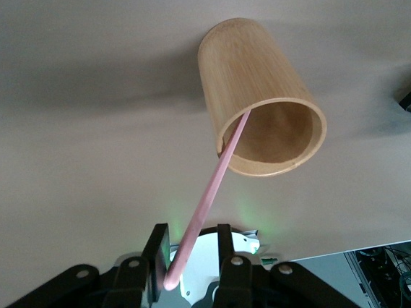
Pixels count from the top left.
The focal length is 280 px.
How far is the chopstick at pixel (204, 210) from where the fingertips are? 1.8 cm.
